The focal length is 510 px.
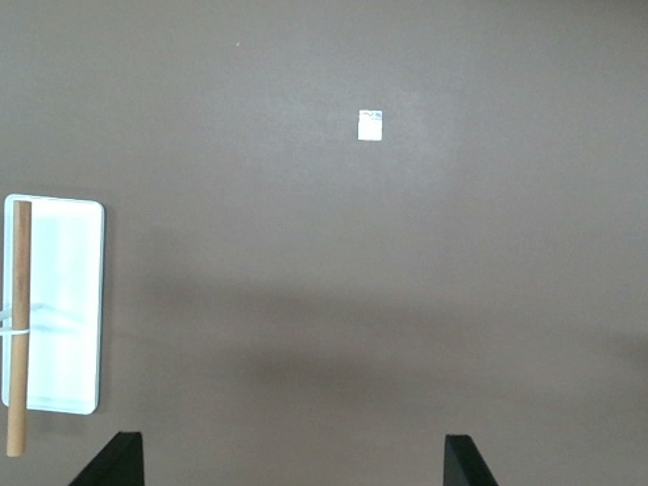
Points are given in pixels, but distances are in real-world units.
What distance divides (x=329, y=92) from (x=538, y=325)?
34.0 centimetres

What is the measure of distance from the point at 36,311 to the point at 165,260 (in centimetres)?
15.6

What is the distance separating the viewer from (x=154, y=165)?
21.84 inches

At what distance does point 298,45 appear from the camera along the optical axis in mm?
538

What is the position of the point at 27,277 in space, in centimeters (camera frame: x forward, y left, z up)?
(46.3, 27.1, -3.1)

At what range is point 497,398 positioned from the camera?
1.862ft

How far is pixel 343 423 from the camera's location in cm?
57.6

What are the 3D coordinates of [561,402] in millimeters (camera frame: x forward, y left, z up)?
(566, -267, -179)

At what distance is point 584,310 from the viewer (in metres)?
0.555

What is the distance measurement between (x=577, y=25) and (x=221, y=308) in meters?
0.482

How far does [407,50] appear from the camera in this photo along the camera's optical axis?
535mm

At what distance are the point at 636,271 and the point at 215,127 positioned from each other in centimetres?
48.3

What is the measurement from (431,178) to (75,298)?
1.350ft

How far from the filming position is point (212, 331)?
57.0 centimetres

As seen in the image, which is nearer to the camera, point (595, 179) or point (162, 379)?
point (595, 179)

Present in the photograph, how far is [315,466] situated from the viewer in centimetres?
58.2

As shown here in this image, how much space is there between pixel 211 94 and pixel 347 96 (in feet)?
0.473

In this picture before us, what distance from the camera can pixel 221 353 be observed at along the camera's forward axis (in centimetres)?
57.2

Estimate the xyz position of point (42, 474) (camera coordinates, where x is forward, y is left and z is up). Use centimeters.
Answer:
(59.2, 33.1, -27.3)
